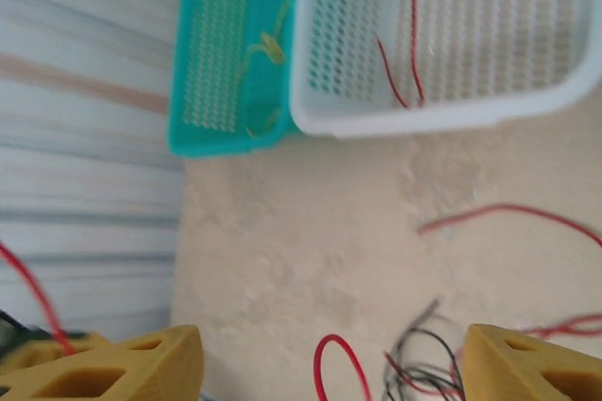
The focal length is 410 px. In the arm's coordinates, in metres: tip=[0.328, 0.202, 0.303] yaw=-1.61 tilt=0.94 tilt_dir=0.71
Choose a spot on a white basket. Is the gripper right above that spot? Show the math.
White basket: pixel (515, 44)
Where the gripper would land: (598, 289)
Error right in the picture: about -0.040 m
Error up in the picture: about 0.205 m
Picture right, in the arm's axes = (cos(yaw), sin(yaw)) = (cos(-1.61), sin(-1.61)) = (-0.039, -0.999)
Picture up, in the arm's axes = (-sin(yaw), cos(yaw)) = (0.999, -0.039)
Move = error right * picture right + error up * picture up = -0.040 * (-0.039, -0.999) + 0.205 * (0.999, -0.039) = (0.206, 0.032) m
New position = tip + move = (0.328, 0.202) + (0.206, 0.032) = (0.534, 0.234) m
Distance to move = sqrt(0.206^2 + 0.032^2) = 0.208 m
Lined up (within 0.02 m)? 0.208 >= 0.02, so no
